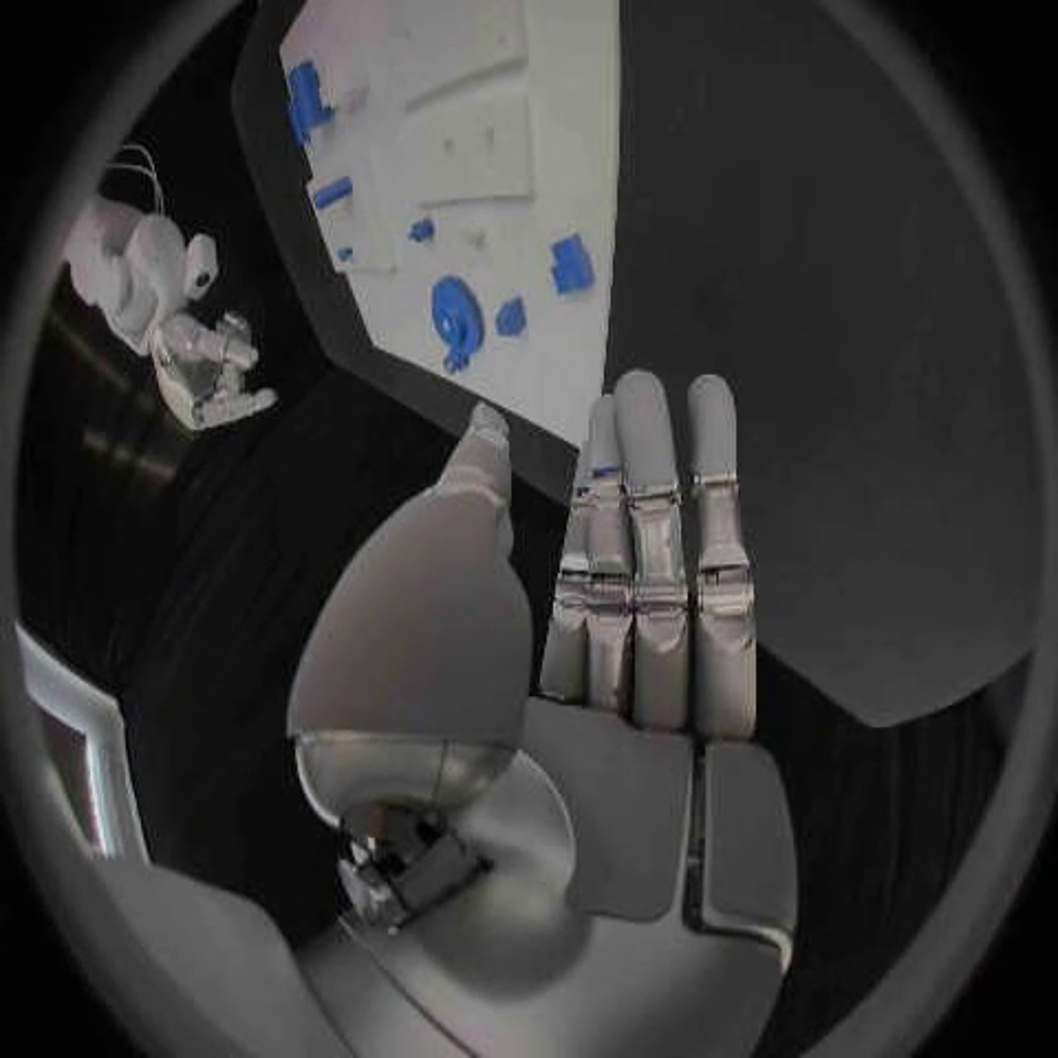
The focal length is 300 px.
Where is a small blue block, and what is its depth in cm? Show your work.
Pixel: (571, 270)
Edges: (564, 239), (577, 290)
Size in the image = sqrt((577 - 564)**2 + (290 - 239)**2) = 53 px
Real size ~ 2.7 cm
Distance from the camera = focal length * real size / size in the image = 300 * 2.7 / 53 = 15.3 cm
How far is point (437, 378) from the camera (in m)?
0.352
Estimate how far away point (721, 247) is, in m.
0.112
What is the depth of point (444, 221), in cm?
18.4
